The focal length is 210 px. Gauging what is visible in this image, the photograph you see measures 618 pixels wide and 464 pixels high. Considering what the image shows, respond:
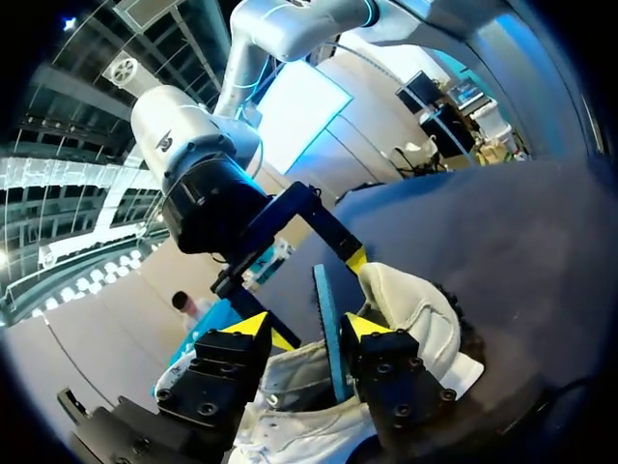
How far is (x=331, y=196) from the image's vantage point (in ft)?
7.000

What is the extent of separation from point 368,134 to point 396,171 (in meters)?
0.506

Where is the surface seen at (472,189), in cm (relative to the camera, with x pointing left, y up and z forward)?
(-26.1, 7.4, 23.9)

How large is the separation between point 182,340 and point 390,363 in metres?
2.461

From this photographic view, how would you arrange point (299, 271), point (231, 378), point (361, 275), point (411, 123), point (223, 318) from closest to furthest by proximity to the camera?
1. point (231, 378)
2. point (361, 275)
3. point (223, 318)
4. point (299, 271)
5. point (411, 123)

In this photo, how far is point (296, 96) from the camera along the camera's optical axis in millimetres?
1473

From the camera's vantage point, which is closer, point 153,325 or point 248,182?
point 248,182

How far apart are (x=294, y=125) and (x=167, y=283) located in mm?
2286

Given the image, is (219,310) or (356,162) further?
(356,162)

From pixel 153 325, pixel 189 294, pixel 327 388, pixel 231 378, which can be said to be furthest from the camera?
pixel 189 294

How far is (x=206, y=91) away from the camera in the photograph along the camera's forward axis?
3.914 m

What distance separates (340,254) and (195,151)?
6.50 inches

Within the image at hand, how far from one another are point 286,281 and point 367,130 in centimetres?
195.7

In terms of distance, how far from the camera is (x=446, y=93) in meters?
1.303

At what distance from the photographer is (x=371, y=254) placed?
0.385 meters

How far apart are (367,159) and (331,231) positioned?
2.131m

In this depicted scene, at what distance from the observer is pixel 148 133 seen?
0.524 ft

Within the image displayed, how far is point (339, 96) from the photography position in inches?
53.54

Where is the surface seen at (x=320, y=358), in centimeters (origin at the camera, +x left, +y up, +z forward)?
(-1.0, -9.7, 14.2)

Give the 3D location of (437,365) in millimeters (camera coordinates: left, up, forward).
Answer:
(-76, -75, 83)

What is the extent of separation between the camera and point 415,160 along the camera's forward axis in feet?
5.457

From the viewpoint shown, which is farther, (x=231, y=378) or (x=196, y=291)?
(x=196, y=291)

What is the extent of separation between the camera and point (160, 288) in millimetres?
1949
